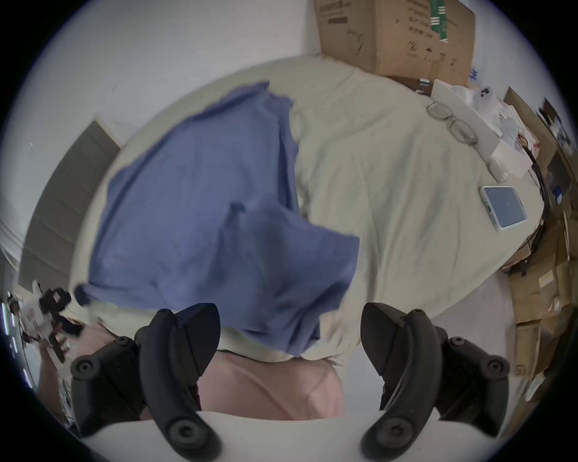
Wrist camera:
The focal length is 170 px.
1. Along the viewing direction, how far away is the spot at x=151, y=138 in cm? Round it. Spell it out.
Forty-seven centimetres
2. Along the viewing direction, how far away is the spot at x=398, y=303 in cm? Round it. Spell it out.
Thirteen centimetres
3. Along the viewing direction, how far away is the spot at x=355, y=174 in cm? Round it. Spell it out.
Nineteen centimetres
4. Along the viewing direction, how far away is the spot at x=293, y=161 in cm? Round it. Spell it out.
Twenty-two centimetres
